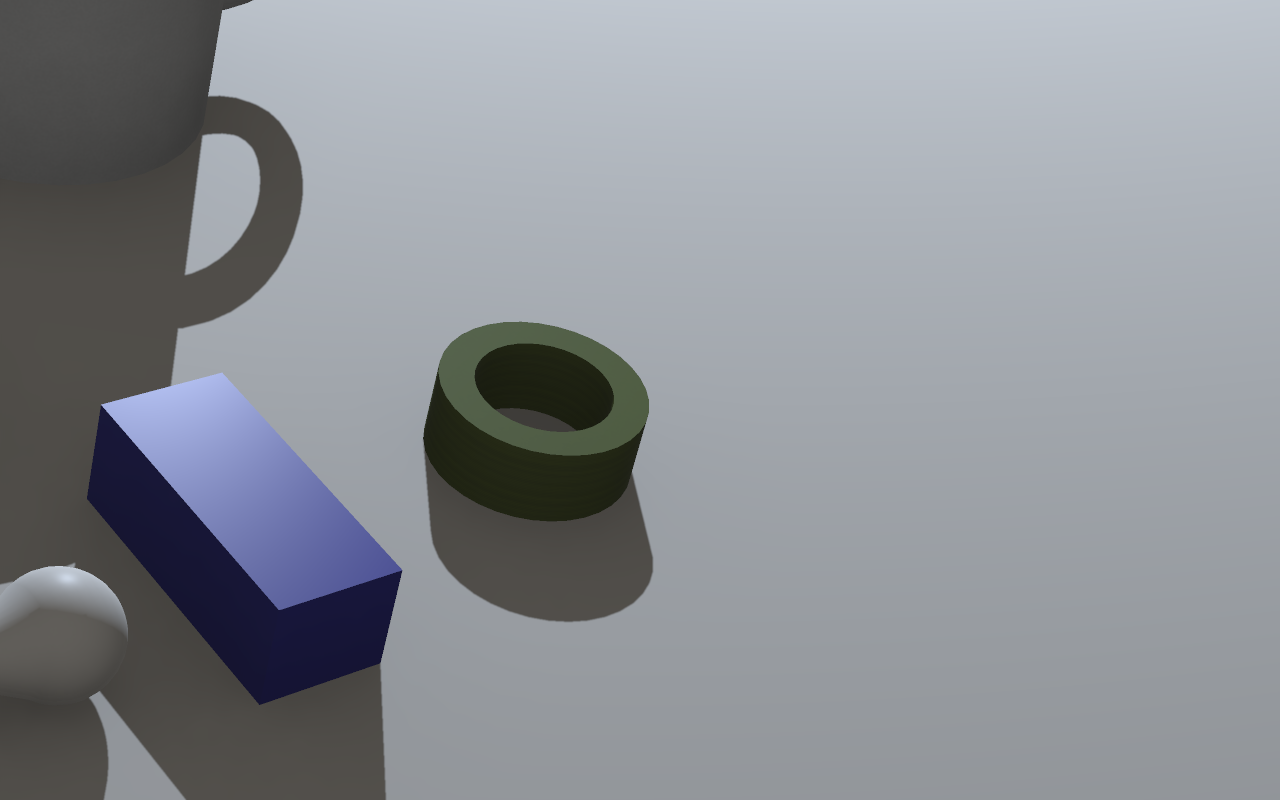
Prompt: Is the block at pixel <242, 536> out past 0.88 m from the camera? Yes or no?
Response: no

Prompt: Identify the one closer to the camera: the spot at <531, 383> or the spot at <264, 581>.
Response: the spot at <264, 581>

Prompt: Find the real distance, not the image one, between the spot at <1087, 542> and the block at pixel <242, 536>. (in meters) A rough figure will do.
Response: 0.21 m

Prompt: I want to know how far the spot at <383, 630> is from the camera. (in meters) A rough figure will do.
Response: 0.61 m

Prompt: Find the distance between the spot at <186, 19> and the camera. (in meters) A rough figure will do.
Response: 0.72 m

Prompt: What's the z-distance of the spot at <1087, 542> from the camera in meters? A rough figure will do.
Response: 0.70 m

